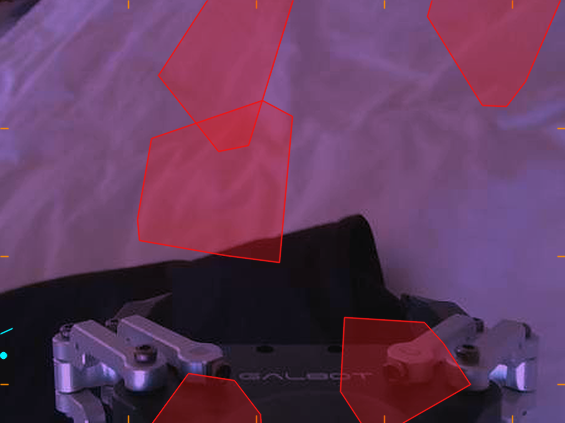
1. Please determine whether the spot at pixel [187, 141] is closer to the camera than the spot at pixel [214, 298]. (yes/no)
no
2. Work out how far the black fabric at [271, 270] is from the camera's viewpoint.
approximately 28.0 cm
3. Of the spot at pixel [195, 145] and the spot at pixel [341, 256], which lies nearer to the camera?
the spot at pixel [341, 256]
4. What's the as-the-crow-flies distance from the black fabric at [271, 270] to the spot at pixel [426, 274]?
approximately 8.8 cm
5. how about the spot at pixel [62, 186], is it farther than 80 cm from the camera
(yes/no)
no
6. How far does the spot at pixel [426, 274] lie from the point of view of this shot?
approximately 27.7 cm
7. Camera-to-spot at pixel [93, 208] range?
approximately 41.5 cm
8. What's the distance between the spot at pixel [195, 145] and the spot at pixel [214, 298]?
approximately 19.7 cm
